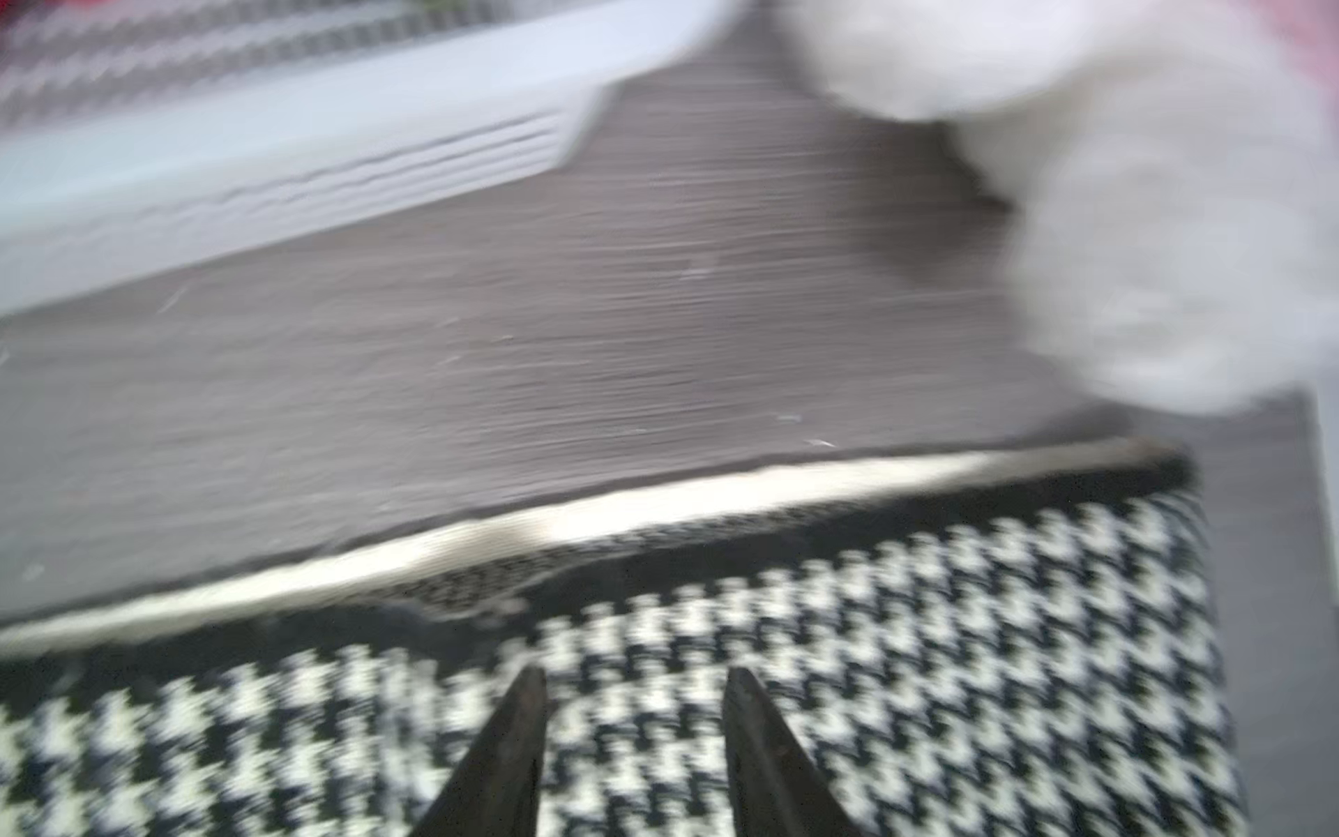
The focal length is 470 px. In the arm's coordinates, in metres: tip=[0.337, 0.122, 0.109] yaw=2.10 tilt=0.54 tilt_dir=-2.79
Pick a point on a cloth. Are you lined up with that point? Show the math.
Cloth: pixel (941, 653)
Spot straight below the gripper: (632, 572)
Gap right in the picture ≈ 0.135 m
Gap up in the picture ≈ -0.036 m
Picture right, in the arm's axes = (cos(yaw), sin(yaw)) = (cos(2.10), sin(2.10)) = (-0.505, 0.863)
Picture up, in the arm's axes = (-sin(yaw), cos(yaw)) = (-0.863, -0.505)
Move = gap right · picture right + gap up · picture up = 0.135 · (-0.505, 0.863) + (-0.036) · (-0.863, -0.505) = (-0.037, 0.135) m
Target = tip + move = (0.337, 0.122) + (-0.037, 0.135) = (0.300, 0.257) m
Distance to move = √((-0.037)² + 0.135²) = 0.140 m
Lined up (within 0.02 m)? 0.140 ≥ 0.02, so no
